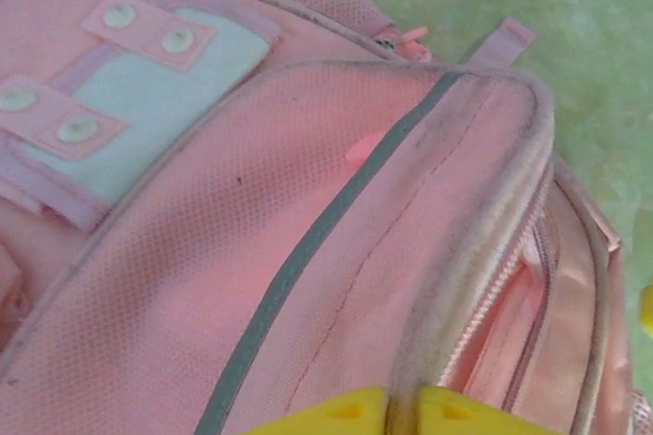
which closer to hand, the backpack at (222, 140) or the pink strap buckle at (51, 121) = the backpack
